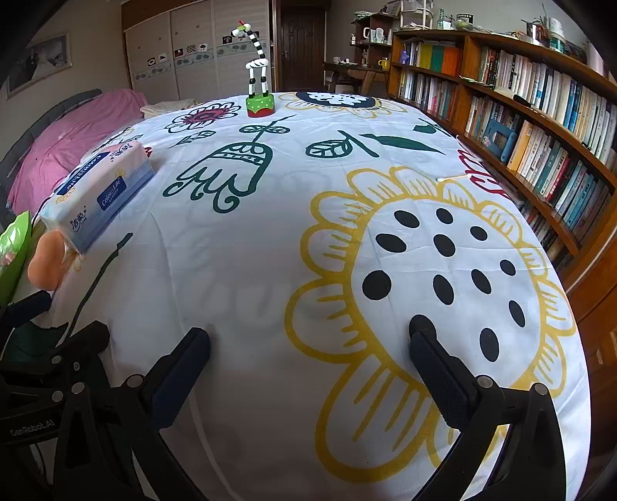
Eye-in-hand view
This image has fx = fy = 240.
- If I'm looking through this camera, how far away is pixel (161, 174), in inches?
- 8.4 in
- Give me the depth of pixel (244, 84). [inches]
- 103.6 in
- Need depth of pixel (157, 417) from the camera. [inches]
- 2.1 in
